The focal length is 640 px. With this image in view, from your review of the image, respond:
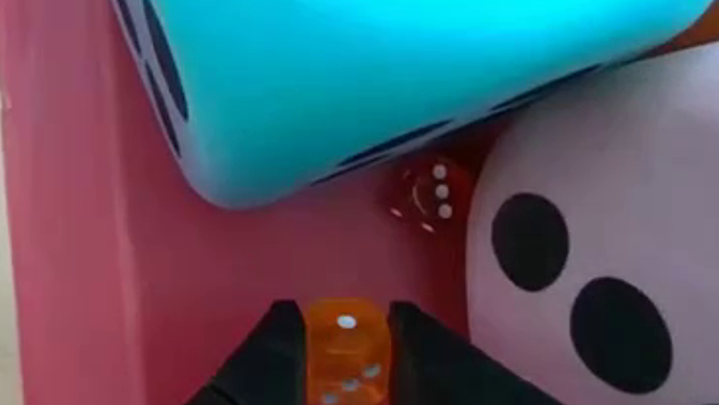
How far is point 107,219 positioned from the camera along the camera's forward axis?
12.9 cm

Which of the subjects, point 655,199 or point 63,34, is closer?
point 655,199

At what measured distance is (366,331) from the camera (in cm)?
10.6

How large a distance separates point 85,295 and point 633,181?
0.103 metres

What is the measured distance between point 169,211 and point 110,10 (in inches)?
1.77

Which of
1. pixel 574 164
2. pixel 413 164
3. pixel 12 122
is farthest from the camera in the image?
pixel 413 164

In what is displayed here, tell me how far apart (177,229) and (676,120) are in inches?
3.66

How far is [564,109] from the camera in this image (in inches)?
4.13

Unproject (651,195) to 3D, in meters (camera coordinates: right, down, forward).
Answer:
(0.040, -0.001, 0.092)

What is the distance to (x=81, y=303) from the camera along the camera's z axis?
4.96 inches

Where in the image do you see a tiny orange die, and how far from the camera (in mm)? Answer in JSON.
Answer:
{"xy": [346, 356], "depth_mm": 105}

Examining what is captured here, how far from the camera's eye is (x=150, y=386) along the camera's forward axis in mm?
128

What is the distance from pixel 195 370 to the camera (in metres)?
0.131

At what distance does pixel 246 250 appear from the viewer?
0.137 metres

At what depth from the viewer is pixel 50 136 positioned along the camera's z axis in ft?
0.418

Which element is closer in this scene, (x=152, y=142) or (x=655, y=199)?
(x=655, y=199)

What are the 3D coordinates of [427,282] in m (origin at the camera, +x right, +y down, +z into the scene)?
(0.015, 0.018, 0.148)

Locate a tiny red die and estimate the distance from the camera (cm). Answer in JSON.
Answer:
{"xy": [429, 195], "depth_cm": 14.8}
